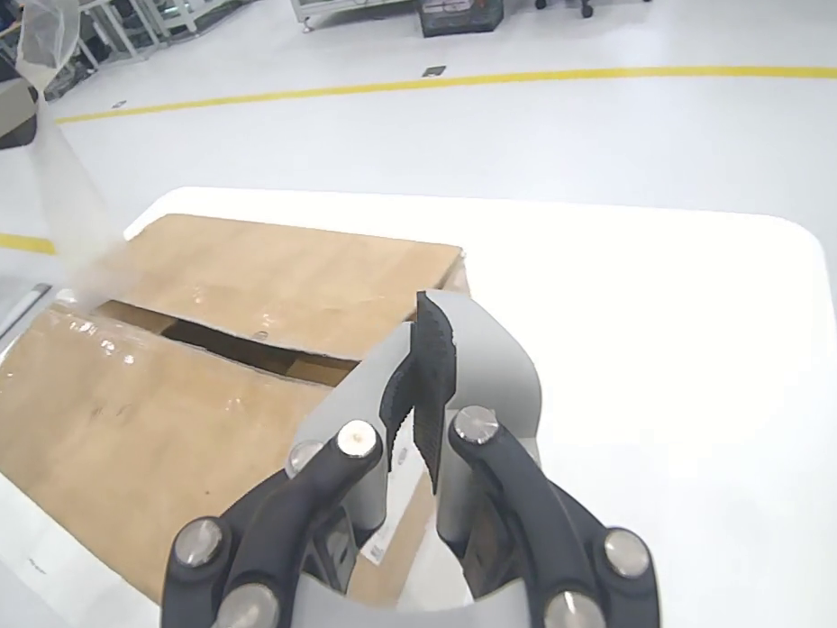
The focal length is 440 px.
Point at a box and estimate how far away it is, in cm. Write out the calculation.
Position in the image: (135, 416)
Edges: (46, 511), (320, 230)
Span in the image = √((320 - 46)² + (511 - 230)²) = 392 px
Physical span ≈ 23.7 cm
Distance from the camera = focal length × physical span / span in the image = 440 × 23.7 / 392 = 26.6 cm
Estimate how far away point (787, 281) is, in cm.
38.7
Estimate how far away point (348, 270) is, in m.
0.291
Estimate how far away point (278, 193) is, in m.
0.702
